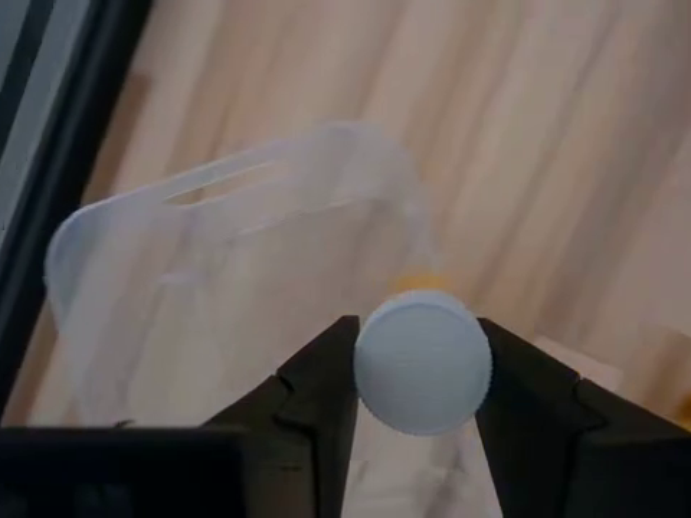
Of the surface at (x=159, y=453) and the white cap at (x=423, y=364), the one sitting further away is the white cap at (x=423, y=364).
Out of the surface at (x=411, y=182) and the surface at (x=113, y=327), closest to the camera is the surface at (x=411, y=182).
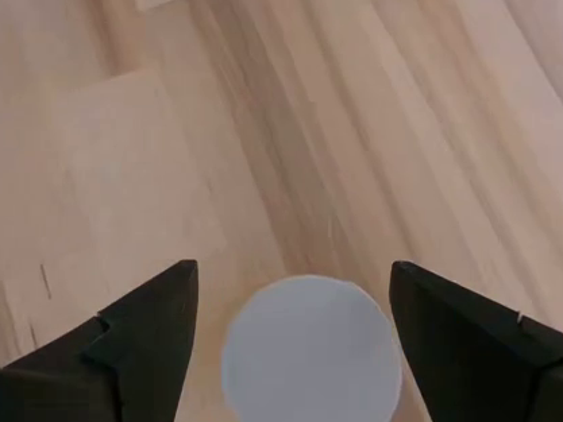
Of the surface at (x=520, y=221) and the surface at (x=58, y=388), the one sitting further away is the surface at (x=520, y=221).
